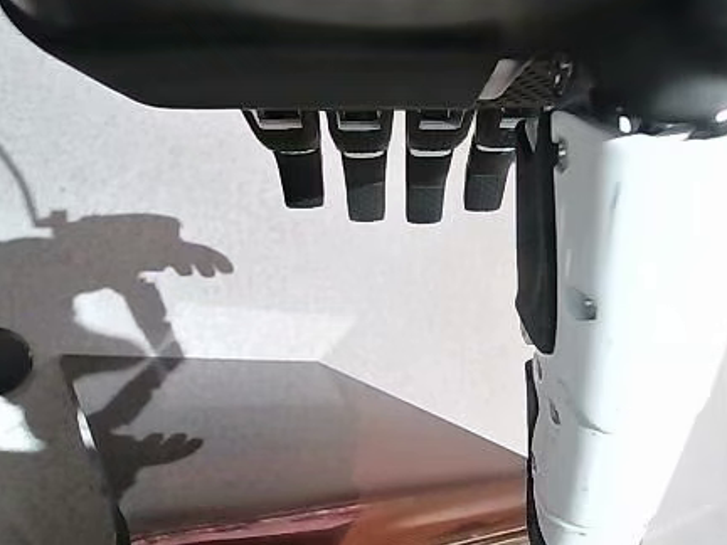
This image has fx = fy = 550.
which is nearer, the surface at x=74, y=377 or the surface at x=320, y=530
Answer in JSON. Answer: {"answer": "surface at x=320, y=530"}
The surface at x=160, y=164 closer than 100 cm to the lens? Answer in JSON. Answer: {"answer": true}
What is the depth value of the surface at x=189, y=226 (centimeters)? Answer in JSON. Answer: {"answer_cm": 61.7}
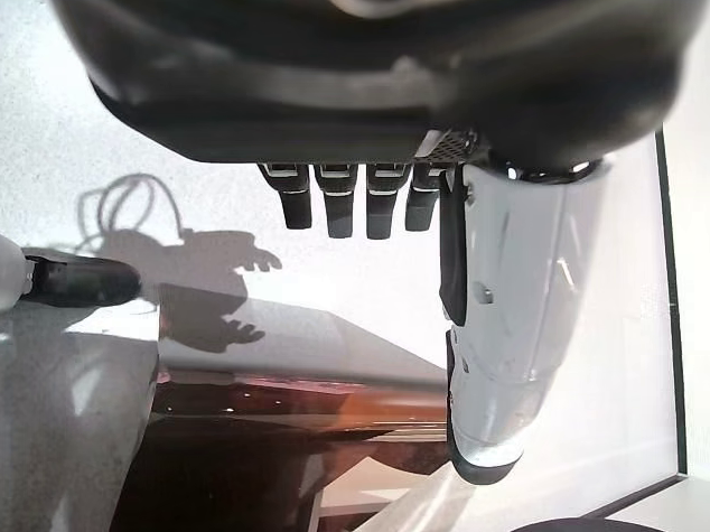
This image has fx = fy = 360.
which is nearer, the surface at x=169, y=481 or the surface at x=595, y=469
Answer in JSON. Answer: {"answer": "surface at x=169, y=481"}
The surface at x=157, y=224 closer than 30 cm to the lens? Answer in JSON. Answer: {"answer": false}
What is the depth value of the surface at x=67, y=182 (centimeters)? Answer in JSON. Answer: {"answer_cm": 49.1}
